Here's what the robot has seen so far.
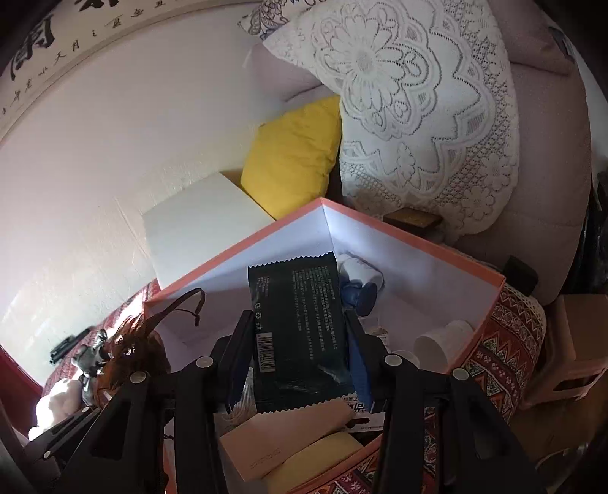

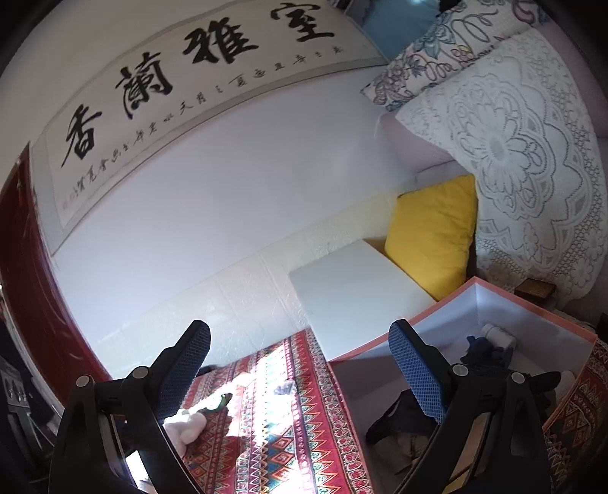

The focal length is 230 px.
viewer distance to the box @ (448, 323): 38 cm.
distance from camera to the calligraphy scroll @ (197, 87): 71 cm.
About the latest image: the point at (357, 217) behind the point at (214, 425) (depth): 37 cm.
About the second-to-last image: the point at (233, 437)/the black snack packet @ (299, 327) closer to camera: The black snack packet @ (299, 327).
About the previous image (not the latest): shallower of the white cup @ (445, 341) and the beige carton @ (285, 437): The beige carton.
